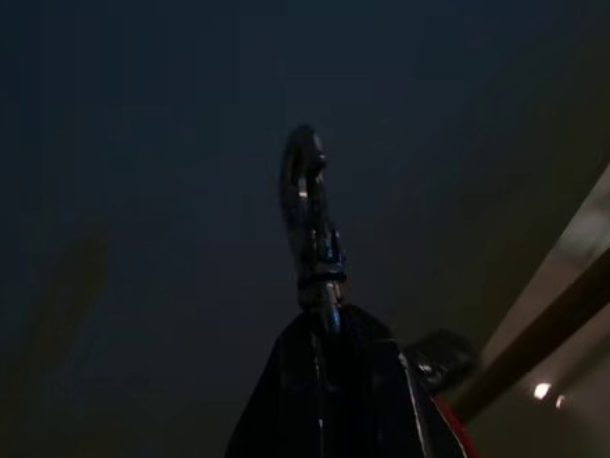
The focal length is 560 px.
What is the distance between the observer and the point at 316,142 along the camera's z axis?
4.56 inches

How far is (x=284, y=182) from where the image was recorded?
0.378 feet

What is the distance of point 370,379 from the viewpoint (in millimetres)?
80

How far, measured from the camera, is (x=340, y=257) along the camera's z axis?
0.111 m

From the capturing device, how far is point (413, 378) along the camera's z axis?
0.080 m

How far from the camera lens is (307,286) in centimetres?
10.7

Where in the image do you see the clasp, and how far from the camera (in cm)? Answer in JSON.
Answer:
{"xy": [305, 213], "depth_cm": 11.2}

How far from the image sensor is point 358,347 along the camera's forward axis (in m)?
0.089
